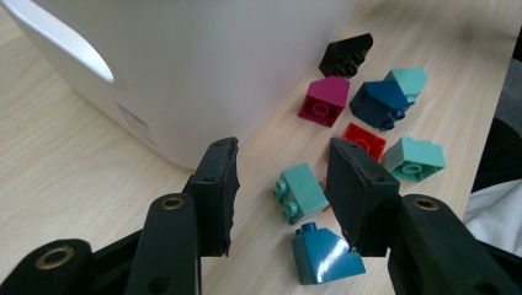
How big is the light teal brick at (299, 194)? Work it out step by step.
Real size ≈ 3.1 cm
Endpoints: (287, 170), (309, 214)
Size in the image = √((309 - 287)² + (214 - 170)²) = 49 px
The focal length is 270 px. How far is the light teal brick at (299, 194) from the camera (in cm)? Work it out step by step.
Depth = focal length · real size / size in the image = 270 · 3.1 / 49 = 17.1 cm
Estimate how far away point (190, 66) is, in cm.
10.1
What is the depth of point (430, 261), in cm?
5.4
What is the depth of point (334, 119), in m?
0.23
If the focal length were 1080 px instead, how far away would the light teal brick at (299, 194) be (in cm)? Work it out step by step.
Depth = focal length · real size / size in the image = 1080 · 3.1 / 49 = 68.3 cm
